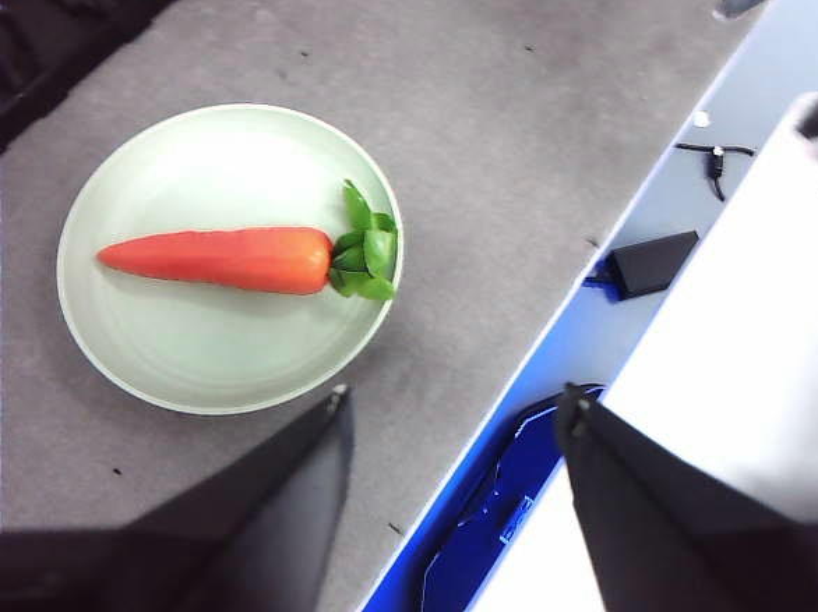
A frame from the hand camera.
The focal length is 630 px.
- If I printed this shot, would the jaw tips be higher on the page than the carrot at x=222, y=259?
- no
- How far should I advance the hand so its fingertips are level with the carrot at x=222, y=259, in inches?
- 9.3 inches
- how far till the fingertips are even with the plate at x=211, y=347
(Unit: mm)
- 228 millimeters
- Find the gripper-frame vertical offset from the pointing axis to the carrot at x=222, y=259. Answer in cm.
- down by 4.9 centimeters
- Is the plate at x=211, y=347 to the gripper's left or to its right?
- left
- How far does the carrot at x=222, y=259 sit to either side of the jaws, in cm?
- left by 13.7 centimeters
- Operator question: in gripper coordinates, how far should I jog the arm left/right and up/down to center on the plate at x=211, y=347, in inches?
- left by 5.8 inches and down by 4.0 inches
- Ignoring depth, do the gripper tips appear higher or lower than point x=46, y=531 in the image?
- higher
